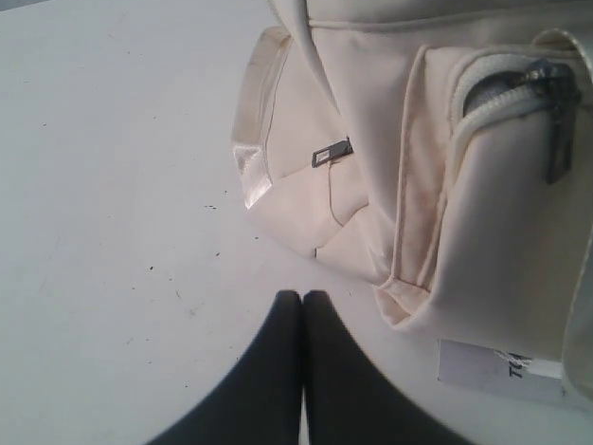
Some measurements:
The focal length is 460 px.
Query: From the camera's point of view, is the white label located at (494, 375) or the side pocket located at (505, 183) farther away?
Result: That's the white label.
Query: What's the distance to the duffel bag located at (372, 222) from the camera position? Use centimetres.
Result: 18 centimetres from the camera.
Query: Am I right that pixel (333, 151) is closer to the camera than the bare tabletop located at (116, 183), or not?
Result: Yes.
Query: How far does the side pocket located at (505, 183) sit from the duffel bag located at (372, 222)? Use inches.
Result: Roughly 2 inches in a straight line.
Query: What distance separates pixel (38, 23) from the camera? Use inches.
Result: Around 23 inches.
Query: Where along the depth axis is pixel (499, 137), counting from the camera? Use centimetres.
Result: Approximately 12 centimetres.
